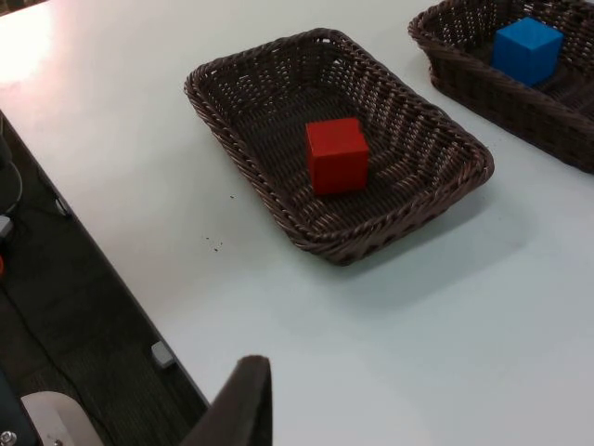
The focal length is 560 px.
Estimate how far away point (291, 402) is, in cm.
40.9
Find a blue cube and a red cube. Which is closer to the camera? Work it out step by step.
Blue cube: at (526, 48), depth: about 58.5 cm
Red cube: at (337, 146), depth: about 50.4 cm
Comparison: 50.4 < 58.5
Closer to the camera: red cube
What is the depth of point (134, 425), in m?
1.18
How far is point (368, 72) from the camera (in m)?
0.59
